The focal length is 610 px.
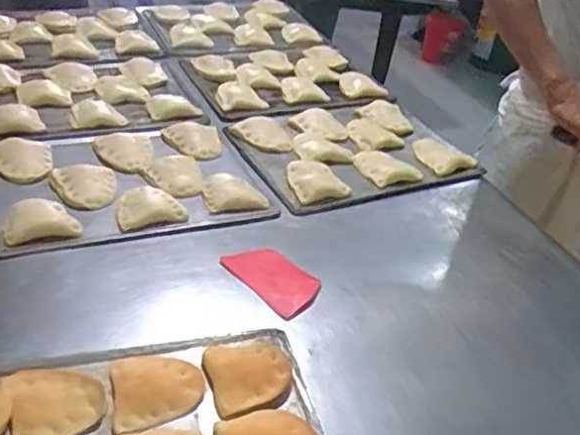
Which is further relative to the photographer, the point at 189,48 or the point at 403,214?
the point at 189,48

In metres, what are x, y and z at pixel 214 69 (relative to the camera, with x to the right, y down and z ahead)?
(-0.183, -0.359, 1.478)

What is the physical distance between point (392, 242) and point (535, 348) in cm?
28.4

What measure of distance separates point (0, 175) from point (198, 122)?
399 millimetres

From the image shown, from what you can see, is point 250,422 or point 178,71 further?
point 178,71

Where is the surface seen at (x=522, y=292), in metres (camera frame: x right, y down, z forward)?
(0.353, 0.114, 0.917)

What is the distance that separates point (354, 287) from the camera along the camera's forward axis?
35.64 inches

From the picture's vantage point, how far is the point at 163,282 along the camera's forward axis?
0.842 metres

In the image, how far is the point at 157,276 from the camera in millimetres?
850

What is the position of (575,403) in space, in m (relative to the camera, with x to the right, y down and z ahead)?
(0.353, 0.230, 0.748)

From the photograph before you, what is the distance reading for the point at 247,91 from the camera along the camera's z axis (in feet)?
4.486

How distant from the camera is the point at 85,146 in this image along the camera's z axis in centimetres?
113.5

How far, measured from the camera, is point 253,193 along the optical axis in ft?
3.472

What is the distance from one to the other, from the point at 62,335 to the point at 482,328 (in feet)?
1.826

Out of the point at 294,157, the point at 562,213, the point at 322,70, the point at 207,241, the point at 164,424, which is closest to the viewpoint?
the point at 164,424

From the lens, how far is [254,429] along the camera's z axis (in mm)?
651

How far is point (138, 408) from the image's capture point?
0.667 m

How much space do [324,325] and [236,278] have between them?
0.485 ft

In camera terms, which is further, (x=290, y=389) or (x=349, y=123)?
(x=349, y=123)

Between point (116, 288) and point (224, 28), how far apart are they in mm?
1120

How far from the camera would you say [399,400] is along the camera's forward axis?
0.746 m

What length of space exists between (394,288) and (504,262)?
0.204 metres

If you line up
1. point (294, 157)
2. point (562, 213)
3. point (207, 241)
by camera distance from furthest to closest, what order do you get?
point (562, 213) → point (294, 157) → point (207, 241)
